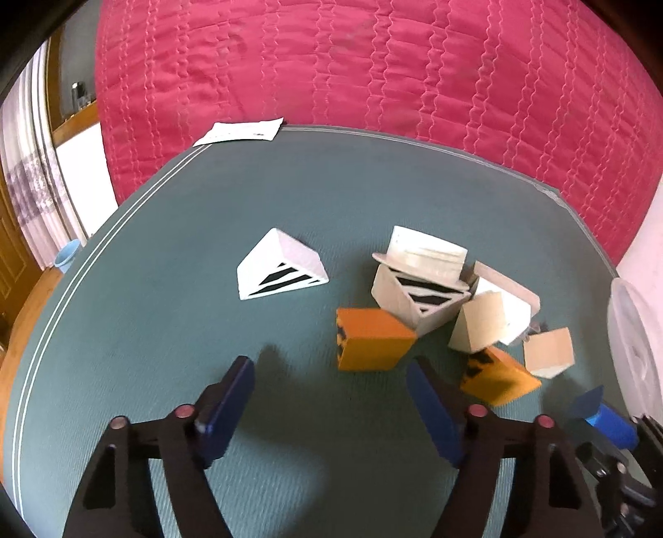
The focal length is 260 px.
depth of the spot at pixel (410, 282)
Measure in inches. 5.3 inches
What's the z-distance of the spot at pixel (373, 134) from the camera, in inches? 15.5 inches
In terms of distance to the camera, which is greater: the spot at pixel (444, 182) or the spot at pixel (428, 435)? The spot at pixel (444, 182)
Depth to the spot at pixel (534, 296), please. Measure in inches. 5.5 inches
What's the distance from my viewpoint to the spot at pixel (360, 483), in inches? 3.7 inches
